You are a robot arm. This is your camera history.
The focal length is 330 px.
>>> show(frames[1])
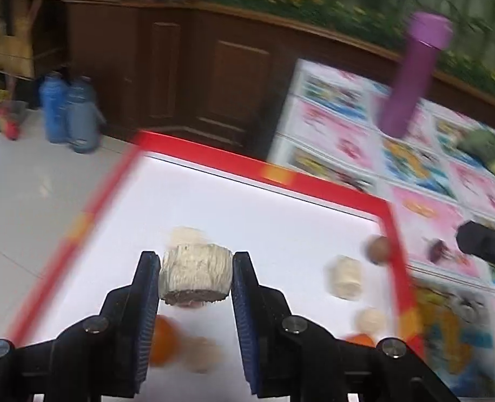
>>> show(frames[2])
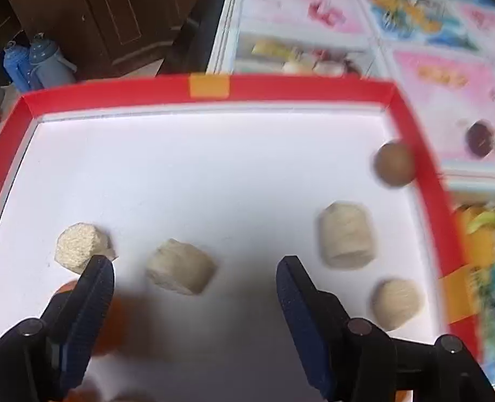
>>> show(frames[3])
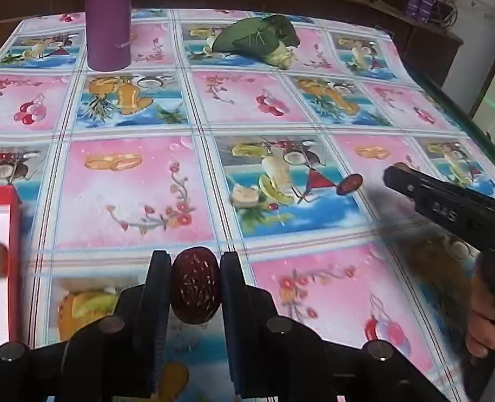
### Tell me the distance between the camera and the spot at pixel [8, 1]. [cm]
86.1 cm

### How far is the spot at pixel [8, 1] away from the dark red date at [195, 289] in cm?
139.8 cm

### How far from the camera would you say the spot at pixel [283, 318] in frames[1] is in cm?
8.5 cm

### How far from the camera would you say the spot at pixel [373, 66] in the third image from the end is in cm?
126.5 cm

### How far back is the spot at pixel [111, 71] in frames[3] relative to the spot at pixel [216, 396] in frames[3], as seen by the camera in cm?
22.3 cm

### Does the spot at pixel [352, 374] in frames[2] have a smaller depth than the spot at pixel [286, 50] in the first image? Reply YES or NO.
YES

